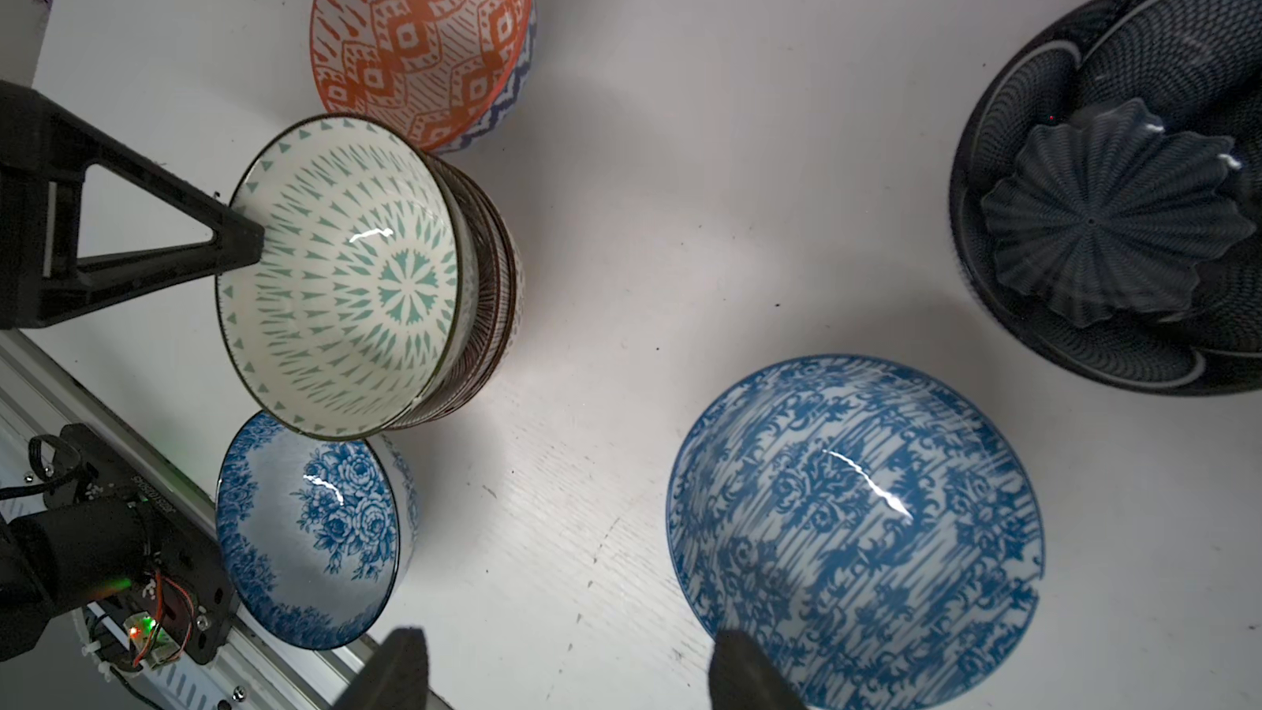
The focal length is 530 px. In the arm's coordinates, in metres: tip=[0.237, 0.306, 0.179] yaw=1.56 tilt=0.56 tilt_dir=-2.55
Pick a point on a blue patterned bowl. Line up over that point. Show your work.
Blue patterned bowl: pixel (855, 521)
Spot straight below the gripper: (657, 496)
Gap right in the image: about 0.076 m
Gap up in the image: about -0.014 m
Image right, in the arm's axes = (cos(yaw), sin(yaw)) = (cos(1.56), sin(1.56)) = (0.011, 1.000)
Image up, in the arm's axes = (-sin(yaw), cos(yaw)) = (-1.000, 0.011)
Move = gap right * image right + gap up * image up = 0.076 * (0.011, 1.000) + (-0.014) * (-1.000, 0.011) = (0.015, 0.076) m
New position = tip + move = (0.237, 0.306) + (0.015, 0.076) = (0.252, 0.382) m
Length of the move = sqrt(0.015^2 + 0.076^2) = 0.077 m
Lined up to begin with (within 0.02 m)? 0.077 >= 0.02, so no
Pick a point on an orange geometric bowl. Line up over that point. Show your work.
Orange geometric bowl: pixel (423, 12)
Spot straight below the gripper: (657, 496)
Gap right in the image: about -0.132 m
Gap up in the image: about 0.219 m
Image right, in the arm's axes = (cos(yaw), sin(yaw)) = (cos(1.56), sin(1.56)) = (0.011, 1.000)
Image up, in the arm's axes = (-sin(yaw), cos(yaw)) = (-1.000, 0.011)
Move = gap right * image right + gap up * image up = -0.132 * (0.011, 1.000) + 0.219 * (-1.000, 0.011) = (-0.220, -0.130) m
New position = tip + move = (0.237, 0.306) + (-0.220, -0.130) = (0.017, 0.176) m
Length of the move = sqrt((-0.220)^2 + (-0.130)^2) = 0.256 m
Lined up to begin with (within 0.02 m)? 0.256 >= 0.02, so no
